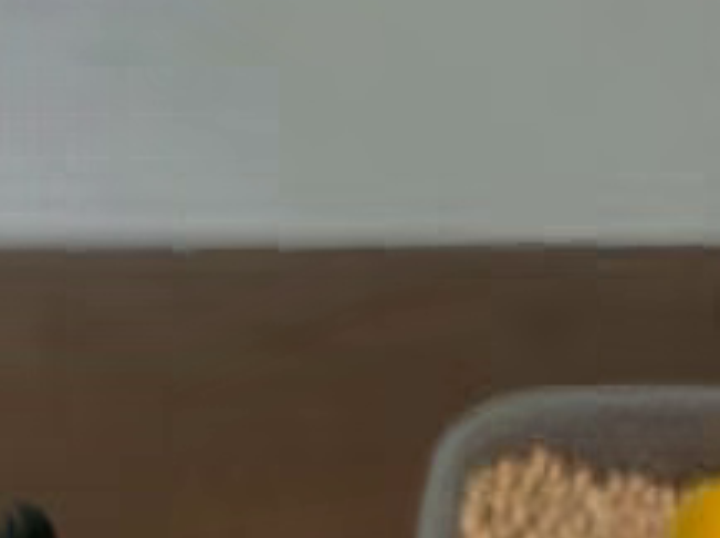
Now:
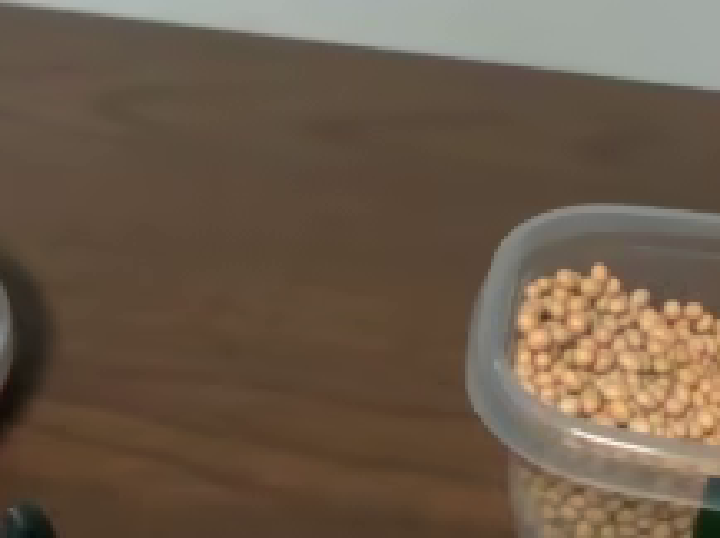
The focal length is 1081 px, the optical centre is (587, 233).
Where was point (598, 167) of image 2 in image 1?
[542, 338]
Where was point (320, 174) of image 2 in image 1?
[269, 381]
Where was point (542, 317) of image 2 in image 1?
[485, 515]
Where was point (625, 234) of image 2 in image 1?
[559, 418]
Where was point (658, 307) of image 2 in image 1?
[602, 485]
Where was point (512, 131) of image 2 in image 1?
[455, 311]
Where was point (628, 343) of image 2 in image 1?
[574, 529]
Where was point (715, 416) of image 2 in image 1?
out of view
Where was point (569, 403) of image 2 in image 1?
out of view
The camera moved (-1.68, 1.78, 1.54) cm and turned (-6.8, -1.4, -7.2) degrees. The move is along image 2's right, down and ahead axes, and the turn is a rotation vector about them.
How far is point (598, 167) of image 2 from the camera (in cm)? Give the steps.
Same point in image 1: (542, 338)
Lens distortion: small
Without the rotation = (542, 338) rotated by (6.8, 1.4, 7.2) degrees = (564, 205)
Parallax in y = 205 - 167 = 38 px
Pixels from centre = 205 - 233 = -28 px
Depth = (focal length * move down - pixels from centre * move ahead) / parallax = (1081 * 1.78 - (-28) * 1.54) / 38 = (1924.18 - (-43.12)) / 38 = 1967.3 / 38 = 51.8 cm
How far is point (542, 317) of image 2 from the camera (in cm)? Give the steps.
Same point in image 1: (485, 515)
Lens distortion: small
Without the rotation = (485, 515) rotated by (6.8, 1.4, 7.2) degrees = (488, 368)
Parallax in x = 488 - 542 = -54 px
Pixels from centre = 488 - 587 = -99 px
Depth = (focal length * move right - pixels from centre * move ahead) / parallax = (1081 * (-1.68) - (-99) * 1.54) / (-54) = (-1816.08 - (-152.46)) / (-54) = -1663.62 / (-54) = 30.8 cm
